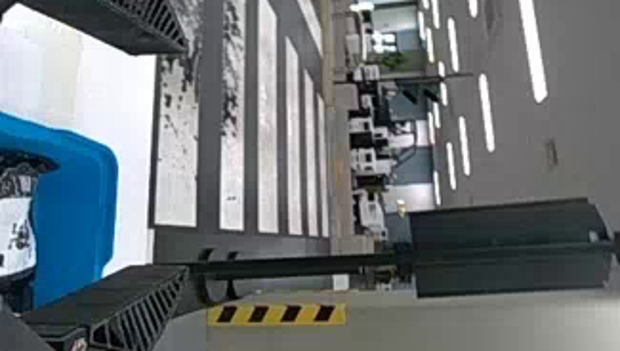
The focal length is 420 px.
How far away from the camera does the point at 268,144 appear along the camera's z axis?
3.729 m

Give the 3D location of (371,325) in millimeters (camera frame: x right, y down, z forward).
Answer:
(328, 797, 2225)

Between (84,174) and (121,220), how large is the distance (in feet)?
0.507

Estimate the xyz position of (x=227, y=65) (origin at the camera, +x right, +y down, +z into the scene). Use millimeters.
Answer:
(-577, -779, 2932)

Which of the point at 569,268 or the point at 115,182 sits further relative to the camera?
the point at 569,268

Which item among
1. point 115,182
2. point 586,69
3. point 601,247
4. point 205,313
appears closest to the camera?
point 115,182

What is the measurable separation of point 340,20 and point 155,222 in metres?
6.719

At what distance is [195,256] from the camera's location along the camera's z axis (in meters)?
2.347

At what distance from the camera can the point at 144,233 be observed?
24.78 inches

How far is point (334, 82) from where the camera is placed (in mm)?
7171

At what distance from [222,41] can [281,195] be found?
5.486 ft

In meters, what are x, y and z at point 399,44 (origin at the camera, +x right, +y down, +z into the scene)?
(2.232, -3.257, 10.041)

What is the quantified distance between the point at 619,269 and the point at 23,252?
11.959ft

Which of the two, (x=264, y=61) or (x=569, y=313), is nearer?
(x=569, y=313)

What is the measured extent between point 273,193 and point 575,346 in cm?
254.1

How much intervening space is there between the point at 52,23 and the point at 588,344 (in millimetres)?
2477

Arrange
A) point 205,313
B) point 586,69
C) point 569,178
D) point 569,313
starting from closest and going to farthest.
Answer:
1. point 569,313
2. point 205,313
3. point 586,69
4. point 569,178

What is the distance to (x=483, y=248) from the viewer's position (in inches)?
58.45

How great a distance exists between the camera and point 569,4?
337.6 centimetres

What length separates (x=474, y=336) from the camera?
211.2 cm

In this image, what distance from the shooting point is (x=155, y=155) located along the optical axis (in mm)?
2002

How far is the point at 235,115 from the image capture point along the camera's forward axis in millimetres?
3015

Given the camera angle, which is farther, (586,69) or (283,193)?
(283,193)
